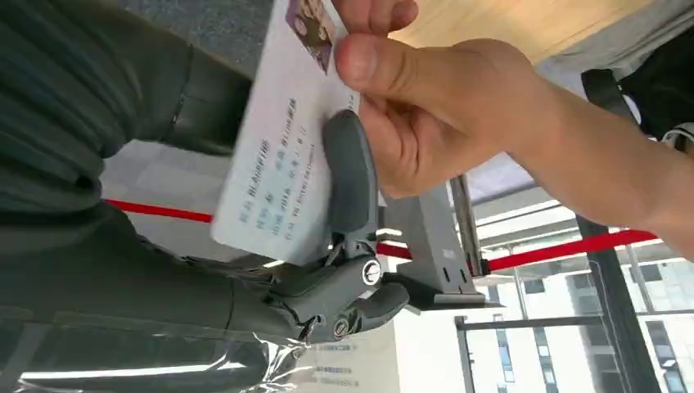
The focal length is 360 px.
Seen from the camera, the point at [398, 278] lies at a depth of 125.2cm.
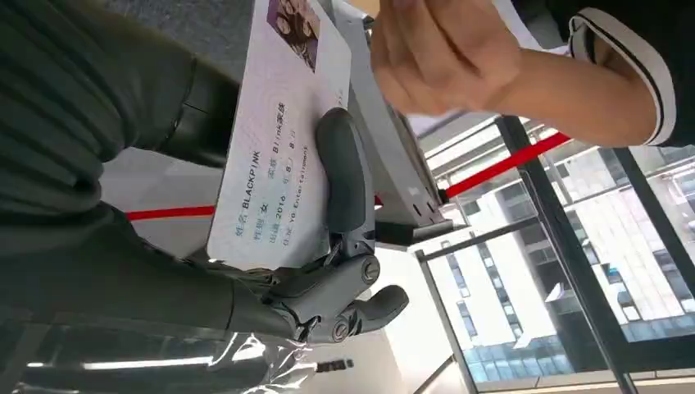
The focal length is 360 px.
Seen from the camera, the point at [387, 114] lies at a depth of 151.1cm.
